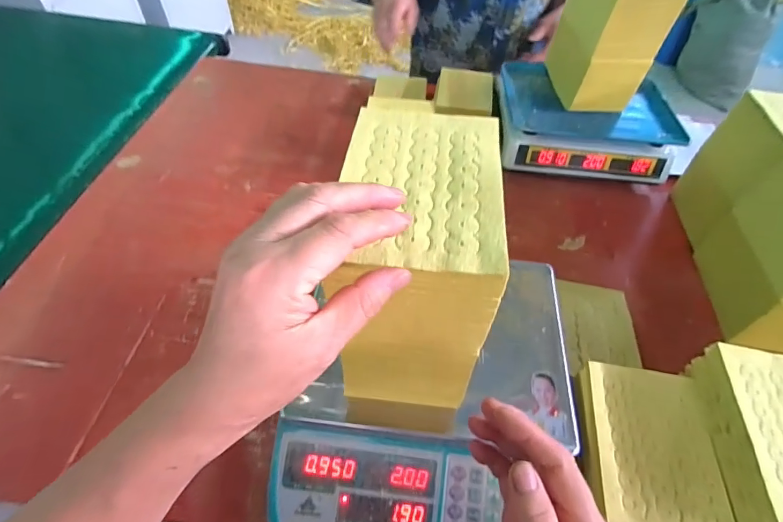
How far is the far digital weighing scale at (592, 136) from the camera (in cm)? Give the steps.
Edges: (499, 117), (689, 136)
Actual size ≈ 39.0 cm
Size in pixels = √((689 - 499)² + (136 - 117)²) = 191 px
Focal length ≈ 410 px
Depth = focal length × actual size / size in pixels = 410 × 39.0 / 191 = 83.7 cm
